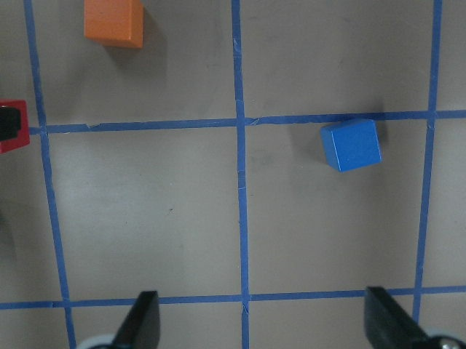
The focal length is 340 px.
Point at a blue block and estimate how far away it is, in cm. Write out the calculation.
Location: (350, 141)
Opposite edges: (325, 151), (377, 138)
Size in the image = √((377 - 325)² + (151 - 138)²) = 54 px
Physical size ≈ 6.0 cm
Distance = focal length · physical size / size in the image = 340 · 6.0 / 54 = 37.8 cm
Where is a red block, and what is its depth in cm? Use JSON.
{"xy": [22, 141], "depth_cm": 36.2}
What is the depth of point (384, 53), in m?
0.406
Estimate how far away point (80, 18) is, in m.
0.397
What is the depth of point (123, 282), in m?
0.460
